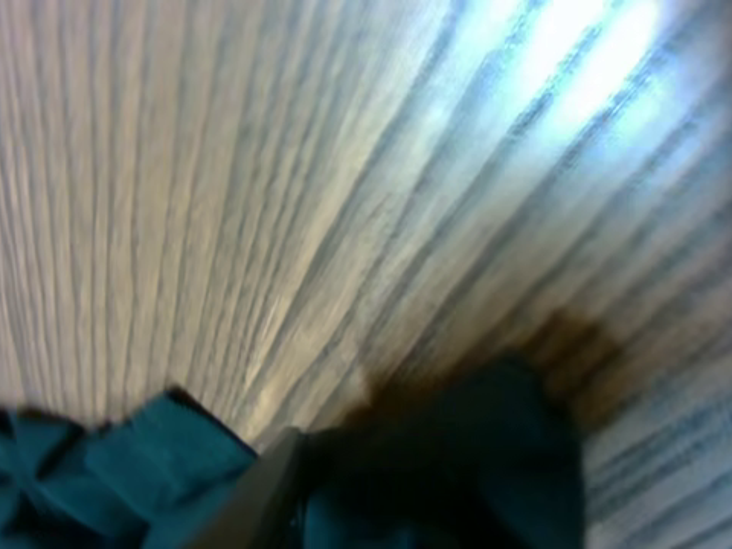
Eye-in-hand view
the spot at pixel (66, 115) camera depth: 13 centimeters
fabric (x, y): (482, 456)
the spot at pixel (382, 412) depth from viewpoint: 11 centimeters
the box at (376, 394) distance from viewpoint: not visible
